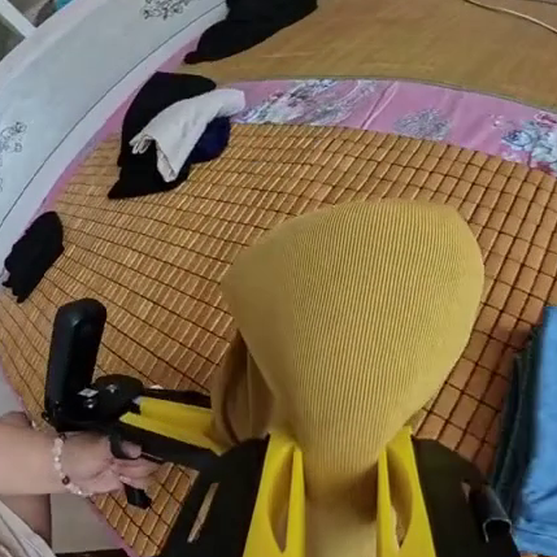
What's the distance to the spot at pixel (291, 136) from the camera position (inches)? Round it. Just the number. 29
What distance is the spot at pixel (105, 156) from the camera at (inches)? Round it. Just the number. 46
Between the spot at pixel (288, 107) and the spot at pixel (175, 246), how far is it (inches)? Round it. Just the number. 15
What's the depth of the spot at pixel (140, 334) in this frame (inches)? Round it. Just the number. 24
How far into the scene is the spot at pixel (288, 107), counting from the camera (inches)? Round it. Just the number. 32
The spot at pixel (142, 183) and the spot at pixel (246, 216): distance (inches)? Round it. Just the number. 15
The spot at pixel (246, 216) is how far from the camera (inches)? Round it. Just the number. 25
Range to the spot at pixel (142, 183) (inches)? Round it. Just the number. 35
